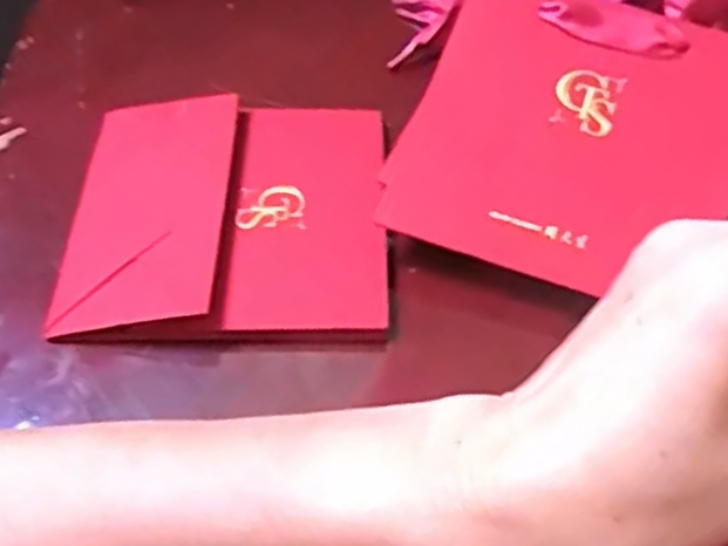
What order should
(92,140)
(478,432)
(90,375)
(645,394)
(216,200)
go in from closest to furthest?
(645,394), (478,432), (90,375), (216,200), (92,140)

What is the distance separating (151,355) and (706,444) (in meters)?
0.24

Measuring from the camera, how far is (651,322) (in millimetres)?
183

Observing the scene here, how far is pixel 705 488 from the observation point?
0.18 meters

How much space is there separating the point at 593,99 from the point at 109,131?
23.2 centimetres

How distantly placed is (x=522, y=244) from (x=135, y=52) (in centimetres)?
26.1

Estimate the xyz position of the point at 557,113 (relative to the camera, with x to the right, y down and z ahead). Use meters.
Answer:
(0.086, -0.071, 0.394)

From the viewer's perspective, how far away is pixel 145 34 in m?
0.52

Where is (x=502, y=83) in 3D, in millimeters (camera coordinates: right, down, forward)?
(62, -85, 399)

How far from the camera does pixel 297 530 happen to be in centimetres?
21.2

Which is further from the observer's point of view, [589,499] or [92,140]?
[92,140]

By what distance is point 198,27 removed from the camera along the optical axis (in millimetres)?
525

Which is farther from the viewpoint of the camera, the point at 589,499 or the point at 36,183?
the point at 36,183

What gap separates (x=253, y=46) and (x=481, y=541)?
40.7cm

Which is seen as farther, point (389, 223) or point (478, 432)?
point (389, 223)

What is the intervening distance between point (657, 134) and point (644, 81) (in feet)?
0.09

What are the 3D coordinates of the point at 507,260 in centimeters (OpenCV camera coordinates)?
(6.1, -0.5, 37.5)

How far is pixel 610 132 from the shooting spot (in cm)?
39.1

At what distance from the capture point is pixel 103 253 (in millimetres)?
385

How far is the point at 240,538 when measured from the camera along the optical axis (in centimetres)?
21.8

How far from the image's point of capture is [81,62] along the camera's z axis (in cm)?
47.7

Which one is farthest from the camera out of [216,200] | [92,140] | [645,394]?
[92,140]

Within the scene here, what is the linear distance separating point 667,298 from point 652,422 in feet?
0.08
